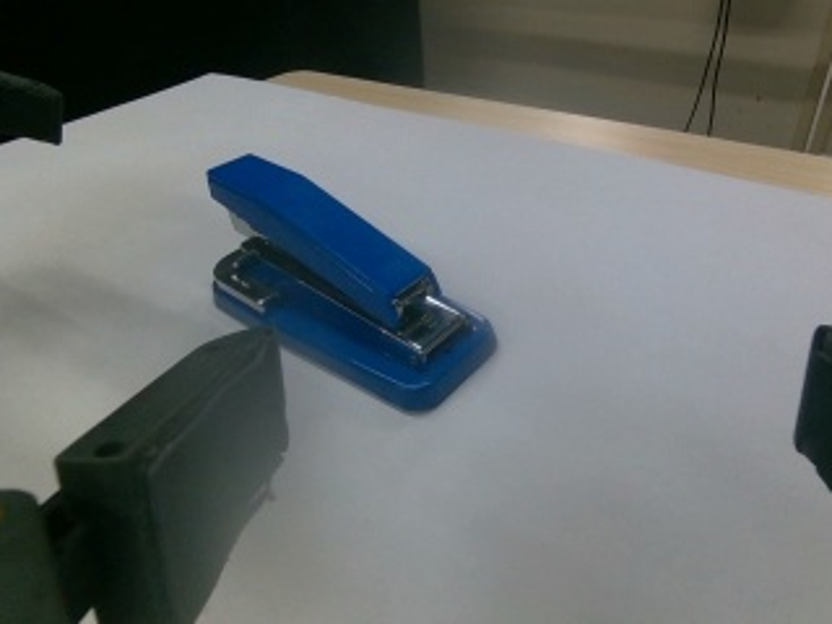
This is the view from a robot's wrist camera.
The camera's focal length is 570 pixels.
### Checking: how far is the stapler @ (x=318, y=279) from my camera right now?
22.4cm, roughly.

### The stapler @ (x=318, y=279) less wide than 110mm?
Yes.

